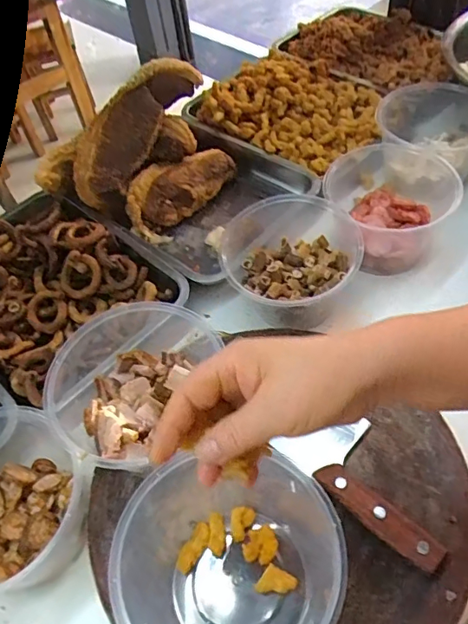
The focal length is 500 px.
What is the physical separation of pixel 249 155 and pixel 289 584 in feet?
2.033

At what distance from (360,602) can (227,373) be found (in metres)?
0.275

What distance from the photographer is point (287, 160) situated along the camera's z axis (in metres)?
0.790

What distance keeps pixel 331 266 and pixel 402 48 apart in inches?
24.64

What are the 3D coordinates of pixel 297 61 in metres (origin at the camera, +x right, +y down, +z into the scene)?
(0.118, -0.463, 0.921)

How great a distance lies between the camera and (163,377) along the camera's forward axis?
0.534 metres

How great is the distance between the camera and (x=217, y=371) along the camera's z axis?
29.3cm

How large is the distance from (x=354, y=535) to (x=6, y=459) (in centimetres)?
37.6

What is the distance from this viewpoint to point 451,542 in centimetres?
44.2

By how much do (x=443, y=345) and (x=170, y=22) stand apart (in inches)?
108.93

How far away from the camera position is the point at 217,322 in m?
0.682

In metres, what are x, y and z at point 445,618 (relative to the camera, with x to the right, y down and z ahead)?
(0.176, 0.255, 0.413)

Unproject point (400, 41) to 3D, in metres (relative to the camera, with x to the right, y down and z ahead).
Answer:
(0.330, -0.535, 0.982)

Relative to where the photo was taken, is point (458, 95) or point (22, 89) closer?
point (458, 95)

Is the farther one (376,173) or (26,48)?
(26,48)

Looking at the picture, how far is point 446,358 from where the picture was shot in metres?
0.295

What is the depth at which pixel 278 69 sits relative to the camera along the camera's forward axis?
0.904 meters

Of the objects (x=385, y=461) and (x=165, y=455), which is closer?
(x=165, y=455)

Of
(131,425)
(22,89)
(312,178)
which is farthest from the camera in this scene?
(22,89)

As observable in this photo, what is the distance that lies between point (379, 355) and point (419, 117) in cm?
71.6

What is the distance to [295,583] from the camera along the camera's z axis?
1.400ft

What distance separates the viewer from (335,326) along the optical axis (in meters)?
0.655

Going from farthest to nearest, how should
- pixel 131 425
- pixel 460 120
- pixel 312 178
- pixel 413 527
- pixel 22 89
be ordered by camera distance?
pixel 22 89, pixel 460 120, pixel 312 178, pixel 131 425, pixel 413 527
